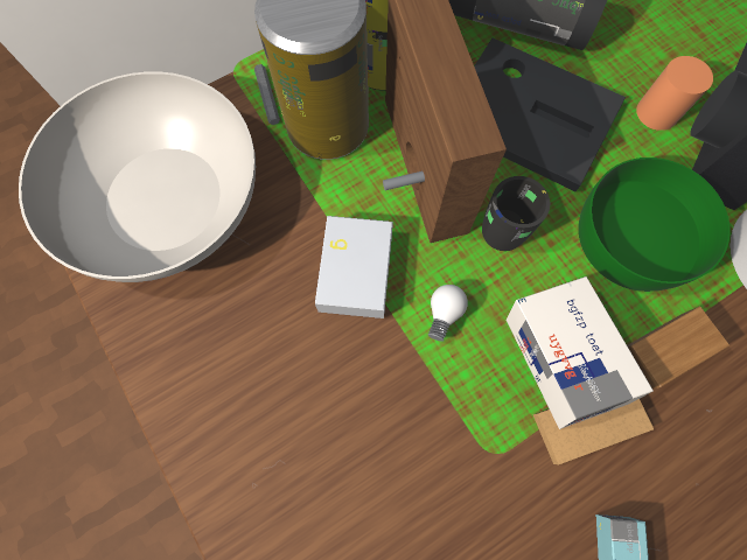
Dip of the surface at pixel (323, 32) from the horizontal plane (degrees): 0°
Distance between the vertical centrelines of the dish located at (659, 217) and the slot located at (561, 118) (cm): 11 centimetres
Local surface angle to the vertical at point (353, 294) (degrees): 90°
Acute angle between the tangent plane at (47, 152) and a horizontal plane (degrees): 72°
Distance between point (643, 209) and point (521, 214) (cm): 10 centimetres
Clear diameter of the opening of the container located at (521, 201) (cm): 3 centimetres
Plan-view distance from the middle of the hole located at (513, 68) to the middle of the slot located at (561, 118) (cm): 6 centimetres
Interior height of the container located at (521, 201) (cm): 4 centimetres
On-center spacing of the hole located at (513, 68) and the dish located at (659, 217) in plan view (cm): 17 centimetres
